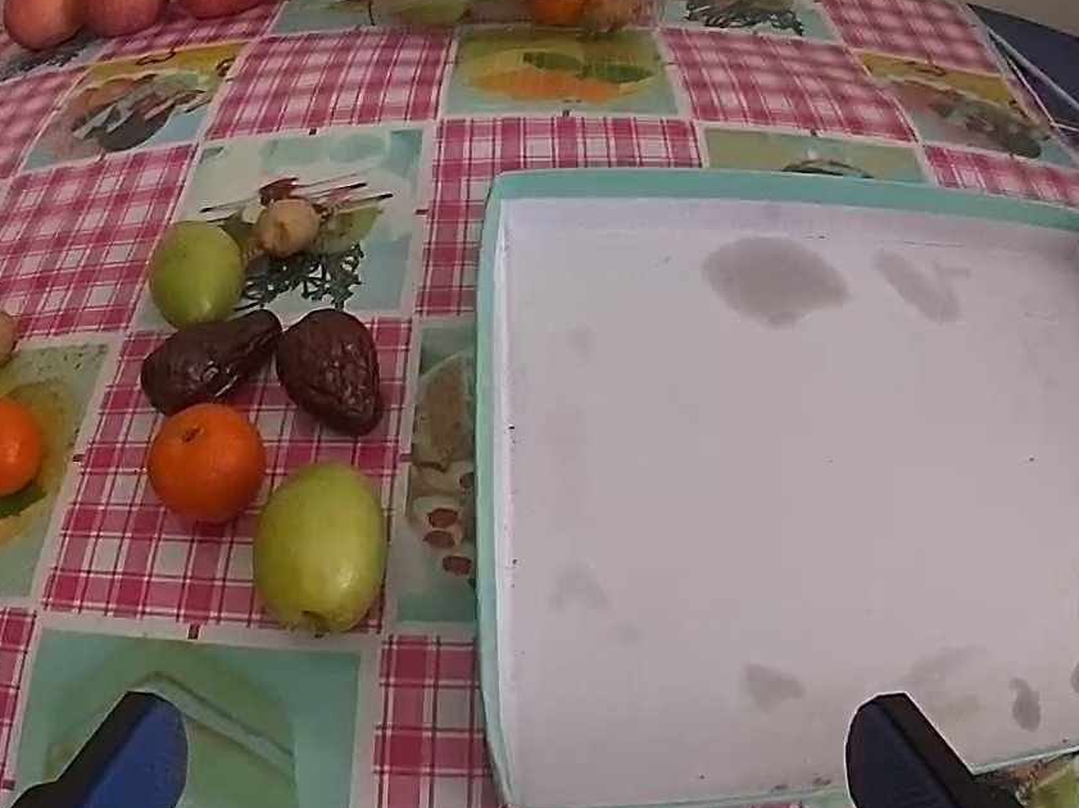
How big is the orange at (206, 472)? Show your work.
Actual size ≈ 3.8 cm
Edges: (206, 403), (206, 525)
Size in pixels = 525 - 403 = 122 px
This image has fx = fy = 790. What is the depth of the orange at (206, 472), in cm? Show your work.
Depth = focal length * actual size / size in pixels = 790 * 3.8 / 122 = 24.6 cm
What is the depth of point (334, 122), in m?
0.357
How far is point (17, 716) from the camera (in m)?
0.213
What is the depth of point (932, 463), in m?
0.254
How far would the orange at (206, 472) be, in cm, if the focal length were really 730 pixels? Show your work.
Depth = focal length * actual size / size in pixels = 730 * 3.8 / 122 = 22.7 cm
